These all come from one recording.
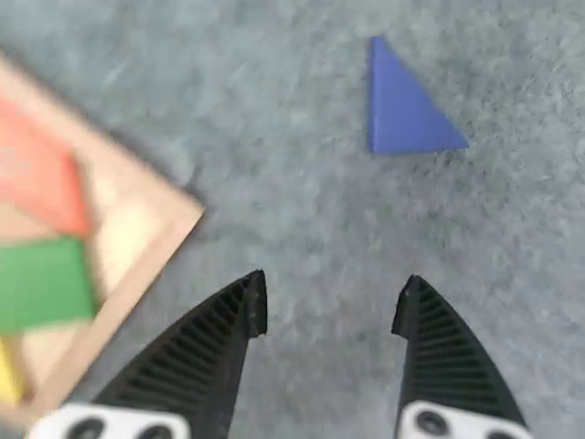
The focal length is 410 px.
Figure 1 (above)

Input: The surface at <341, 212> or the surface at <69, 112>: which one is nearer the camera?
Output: The surface at <69, 112>.
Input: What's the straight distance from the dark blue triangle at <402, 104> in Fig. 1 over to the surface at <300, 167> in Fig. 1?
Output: 5.3 cm.
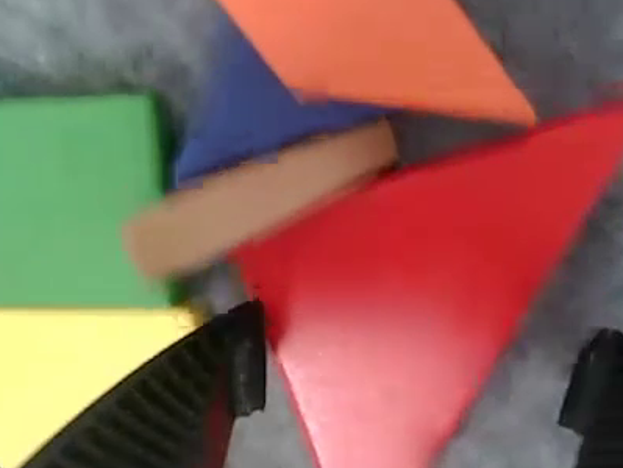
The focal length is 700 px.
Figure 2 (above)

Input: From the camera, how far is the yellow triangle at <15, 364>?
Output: 12.9 cm.
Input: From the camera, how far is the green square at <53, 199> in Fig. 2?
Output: 11.9 cm.
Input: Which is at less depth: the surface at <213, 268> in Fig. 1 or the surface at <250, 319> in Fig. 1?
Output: The surface at <250, 319> in Fig. 1.
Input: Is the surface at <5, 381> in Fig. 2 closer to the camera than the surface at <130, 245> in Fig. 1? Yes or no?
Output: Yes.
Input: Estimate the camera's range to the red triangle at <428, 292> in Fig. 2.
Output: 11.3 cm.
